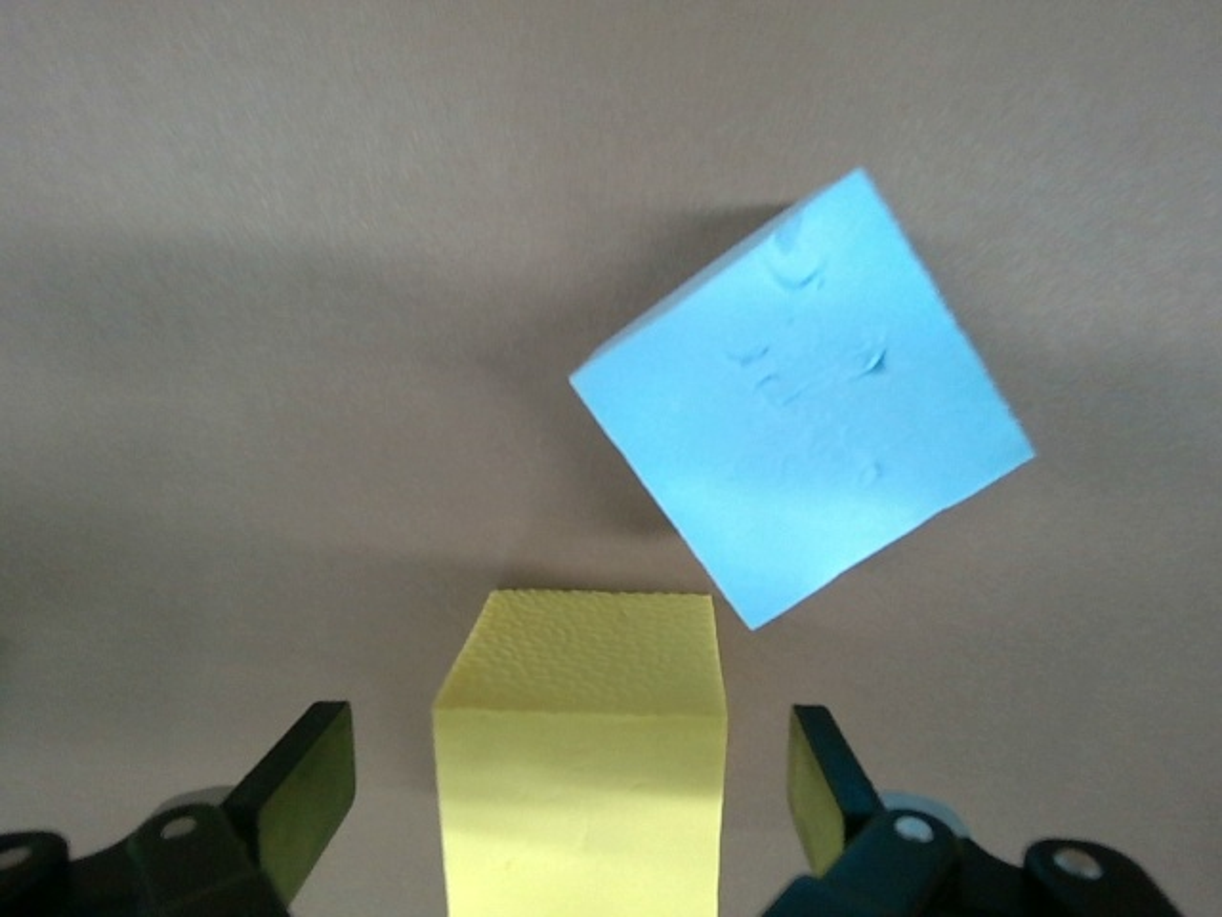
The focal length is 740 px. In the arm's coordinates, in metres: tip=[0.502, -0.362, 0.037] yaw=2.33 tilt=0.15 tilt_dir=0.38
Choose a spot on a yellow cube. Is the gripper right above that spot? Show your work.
Yellow cube: pixel (583, 755)
Spot straight below the gripper: (570, 746)
Gap right in the picture ≈ 0.004 m
Gap up in the picture ≈ 0.007 m
Picture right, in the arm's axes = (cos(yaw), sin(yaw)) = (cos(2.33), sin(2.33)) = (-0.688, 0.725)
Picture up, in the arm's axes = (-sin(yaw), cos(yaw)) = (-0.725, -0.688)
Move = gap right · picture right + gap up · picture up = 0.004 · (-0.688, 0.725) + 0.007 · (-0.725, -0.688) = (-0.008, -0.002) m
New position = tip + move = (0.502, -0.362) + (-0.008, -0.002) = (0.494, -0.364) m
Length of the move = √((-0.008)² + (-0.002)²) = 0.008 m
Lined up (within 0.02 m)? 0.008 < 0.02, so yes
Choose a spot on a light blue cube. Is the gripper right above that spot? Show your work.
Light blue cube: pixel (800, 421)
Spot straight below the gripper: (570, 746)
Gap right in the picture ≈ 0.045 m
Gap up in the picture ≈ 0.075 m
Picture right, in the arm's axes = (cos(yaw), sin(yaw)) = (cos(2.33), sin(2.33)) = (-0.688, 0.725)
Picture up, in the arm's axes = (-sin(yaw), cos(yaw)) = (-0.725, -0.688)
Move = gap right · picture right + gap up · picture up = 0.045 · (-0.688, 0.725) + 0.075 · (-0.725, -0.688) = (-0.085, -0.019) m
New position = tip + move = (0.502, -0.362) + (-0.085, -0.019) = (0.417, -0.381) m
Length of the move = √((-0.085)² + (-0.019)²) = 0.087 m
Lined up (within 0.02 m)? 0.087 ≥ 0.02, so no
